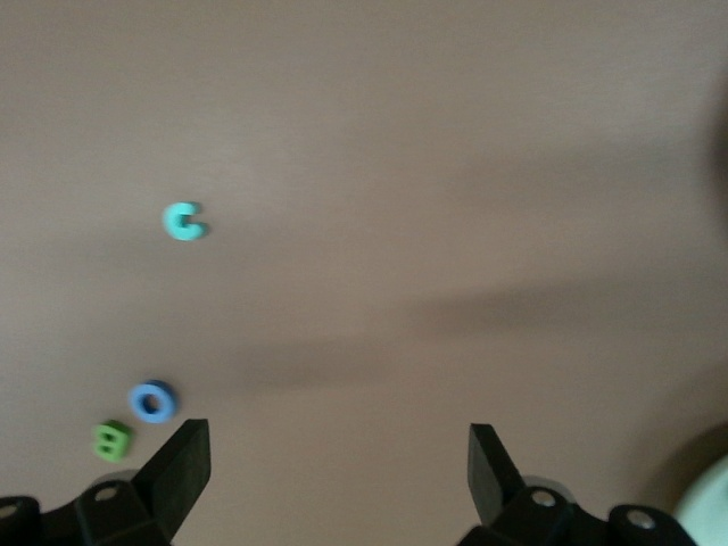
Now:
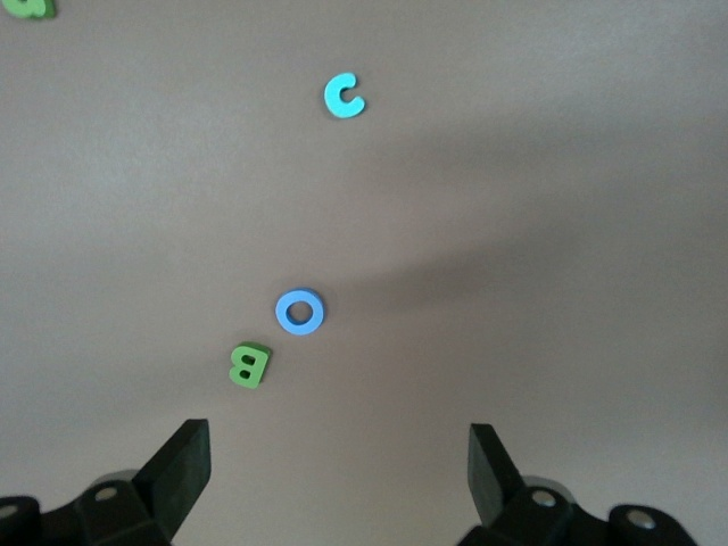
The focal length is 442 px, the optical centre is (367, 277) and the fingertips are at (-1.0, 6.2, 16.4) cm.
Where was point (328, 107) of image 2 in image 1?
[165, 231]
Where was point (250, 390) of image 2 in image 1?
[113, 463]
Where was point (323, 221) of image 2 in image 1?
[170, 326]
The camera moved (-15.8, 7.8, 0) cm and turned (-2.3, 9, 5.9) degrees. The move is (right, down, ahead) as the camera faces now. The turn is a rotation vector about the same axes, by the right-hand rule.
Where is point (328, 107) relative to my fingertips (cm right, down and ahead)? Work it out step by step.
Same point in image 1: (165, 231)
Lens distortion: small
Without the rotation = (165, 231) rotated by (2.3, -9, -5.9) degrees = (68, 235)
Parallax in x = 68 - 328 = -260 px
Pixels from centre = 68 - 367 = -299 px
Depth = (focal length * move right - pixels from centre * move ahead) / parallax = (442 * (-15.8) - (-299) * 0) / (-260) = (-6983.6 - 0) / (-260) = -6983.6 / (-260) = 26.9 cm
Right of the camera = (x - centre x) * depth / focal length = (328 - 367) * 26.9 / 442 = -2.4 cm
Down from the camera = (y - centre y) * depth / focal length = (107 - 277) * 26.9 / 442 = -10.3 cm
Offset = (right, down, depth) - fingertips = (-2.4, -10.3, 26.9) - (-1.0, 6.2, 16.4) = (-1.4, -16.5, 10.5) cm
Between the fingers? no
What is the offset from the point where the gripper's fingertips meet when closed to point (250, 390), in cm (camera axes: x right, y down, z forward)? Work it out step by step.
Same point in image 1: (113, 463)
Lens distortion: small
Without the rotation = (113, 463) rotated by (2.3, -9, -5.9) degrees = (39, 492)
Parallax in x = 39 - 250 = -211 px
Pixels from centre = 39 - 367 = -328 px
Depth = (focal length * move right - pixels from centre * move ahead) / parallax = (442 * (-15.8) - (-328) * 0) / (-211) = (-6983.6 - 0) / (-211) = -6983.6 / (-211) = 33.1 cm
Right of the camera = (x - centre x) * depth / focal length = (250 - 367) * 33.1 / 442 = -8.8 cm
Down from the camera = (y - centre y) * depth / focal length = (390 - 277) * 33.1 / 442 = 8.5 cm
Offset = (right, down, depth) - fingertips = (-8.8, 8.5, 33.1) - (-1.0, 6.2, 16.4) = (-7.8, 2.3, 16.7) cm
Between the fingers? no
